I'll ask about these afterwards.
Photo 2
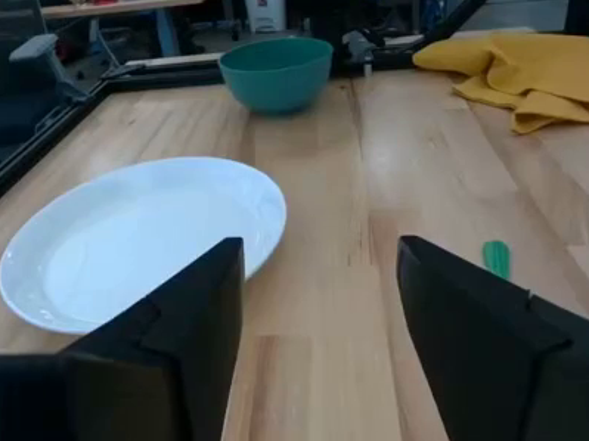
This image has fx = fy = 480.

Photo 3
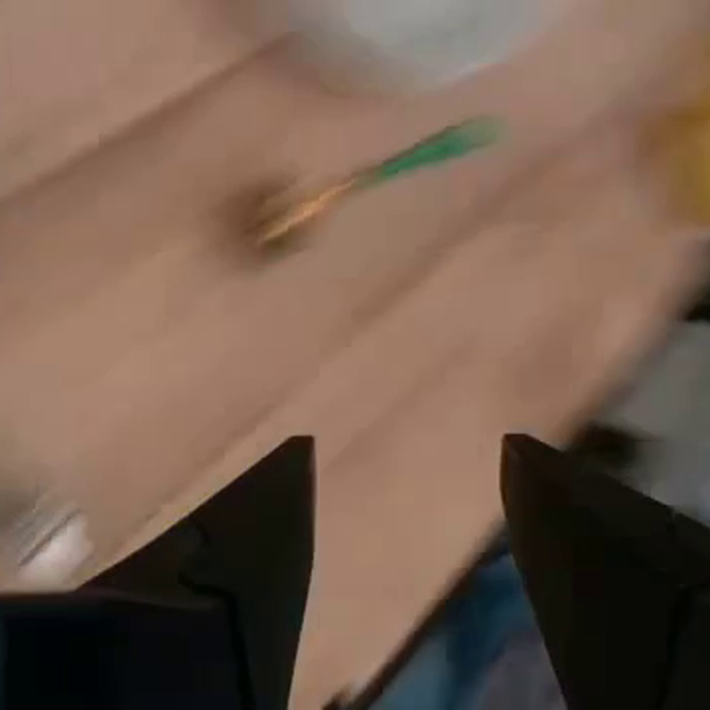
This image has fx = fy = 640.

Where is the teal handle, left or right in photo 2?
Right.

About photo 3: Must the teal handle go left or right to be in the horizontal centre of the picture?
Left.

